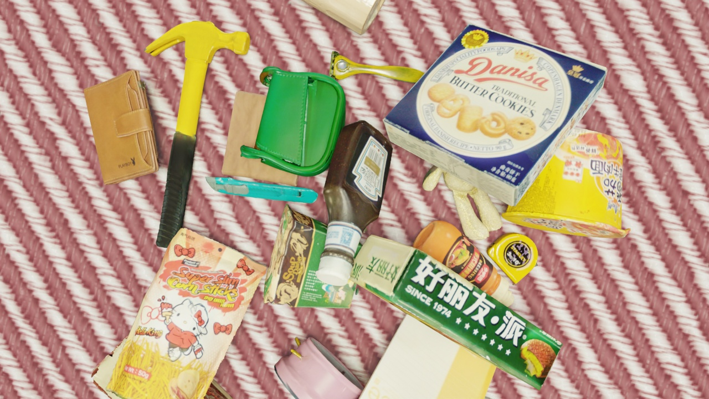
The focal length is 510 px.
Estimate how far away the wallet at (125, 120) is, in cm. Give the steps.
Edge pixels: (112, 78), (133, 178)
True size ≈ 13.3 cm
Size in pixels = √((133 - 112)² + (178 - 78)²) = 102 px
Depth = focal length · true size / size in pixels = 510 · 13.3 / 102 = 66.5 cm
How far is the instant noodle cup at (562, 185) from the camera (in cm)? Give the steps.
Edge pixels: (502, 214), (621, 214)
True size ≈ 14.5 cm
Size in pixels = 621 - 502 = 119 px
Depth = focal length · true size / size in pixels = 510 · 14.5 / 119 = 62.1 cm
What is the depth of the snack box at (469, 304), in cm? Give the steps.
Edge pixels: (356, 254), (549, 368)
True size ≈ 26.0 cm
Size in pixels = √((549 - 356)² + (368 - 254)²) = 224 px
Depth = focal length · true size / size in pixels = 510 · 26.0 / 224 = 59.2 cm
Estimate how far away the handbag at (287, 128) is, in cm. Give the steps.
Edge pixels: (310, 72), (283, 171)
True size ≈ 12.9 cm
Size in pixels = √((310 - 283)² + (171 - 72)²) = 103 px
Depth = focal length · true size / size in pixels = 510 · 12.9 / 103 = 63.9 cm
